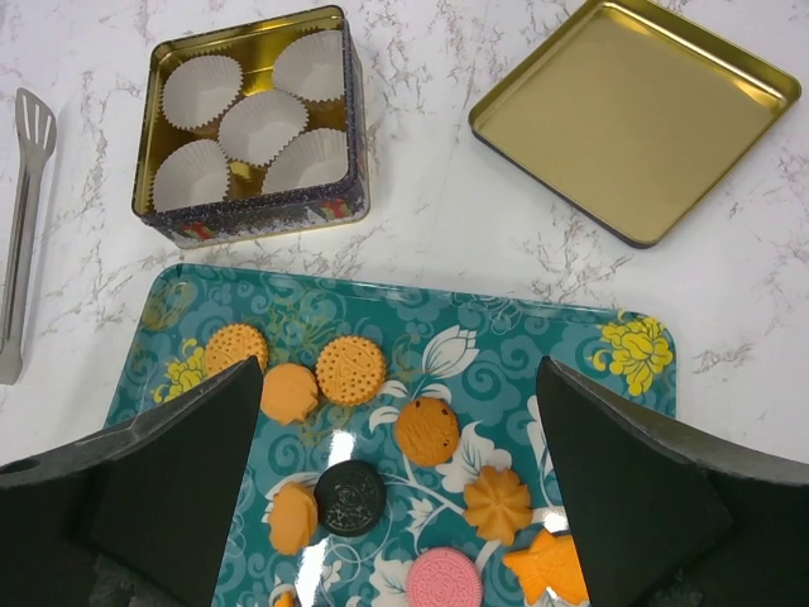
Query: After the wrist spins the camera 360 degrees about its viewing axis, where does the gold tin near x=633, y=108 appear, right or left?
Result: right
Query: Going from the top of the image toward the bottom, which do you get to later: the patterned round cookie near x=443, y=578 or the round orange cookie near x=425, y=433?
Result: the patterned round cookie
